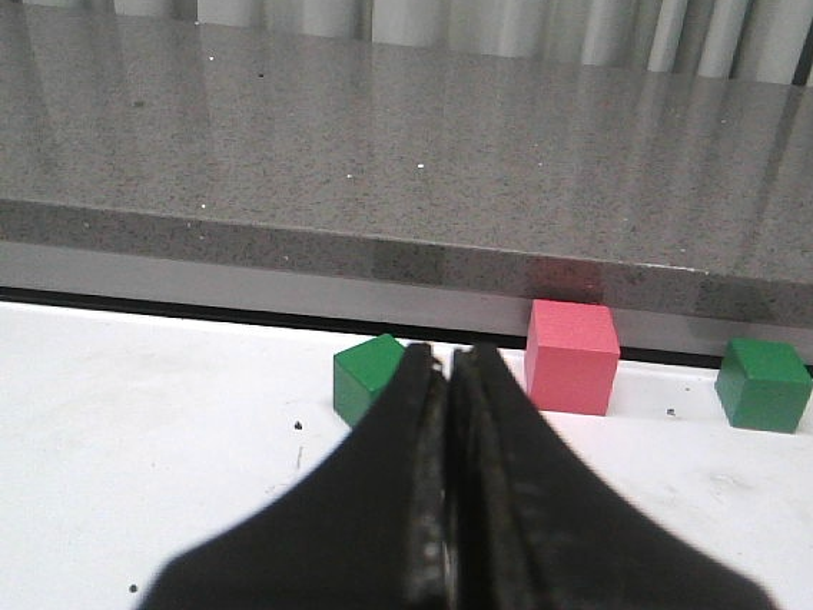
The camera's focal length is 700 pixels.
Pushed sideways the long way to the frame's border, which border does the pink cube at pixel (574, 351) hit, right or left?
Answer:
left
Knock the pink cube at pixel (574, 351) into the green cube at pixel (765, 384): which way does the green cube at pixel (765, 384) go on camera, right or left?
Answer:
right
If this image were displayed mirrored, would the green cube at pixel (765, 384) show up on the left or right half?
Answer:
left
